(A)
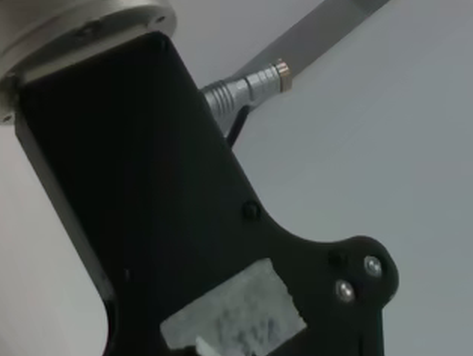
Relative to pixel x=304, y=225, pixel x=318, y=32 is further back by 11.2 cm.
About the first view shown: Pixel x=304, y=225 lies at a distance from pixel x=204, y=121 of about 56.7 cm.
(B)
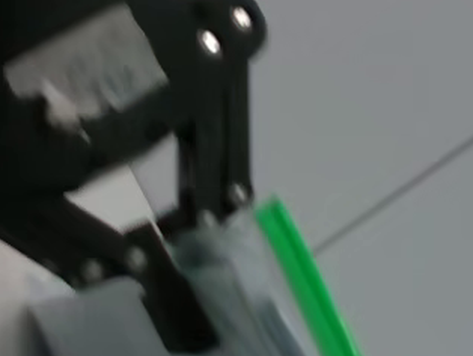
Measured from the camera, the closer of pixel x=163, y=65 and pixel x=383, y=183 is pixel x=163, y=65.
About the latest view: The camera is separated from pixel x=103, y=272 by 17.1 cm.
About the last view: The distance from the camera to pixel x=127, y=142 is 16.6 cm.
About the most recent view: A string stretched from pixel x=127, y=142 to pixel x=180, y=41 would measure 2.1 cm.
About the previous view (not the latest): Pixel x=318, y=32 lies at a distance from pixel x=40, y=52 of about 69.6 cm.
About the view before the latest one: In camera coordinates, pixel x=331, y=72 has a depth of 82.0 cm.
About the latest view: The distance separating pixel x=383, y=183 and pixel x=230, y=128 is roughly 44.9 cm.
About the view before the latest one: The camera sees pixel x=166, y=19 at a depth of 19.5 cm.
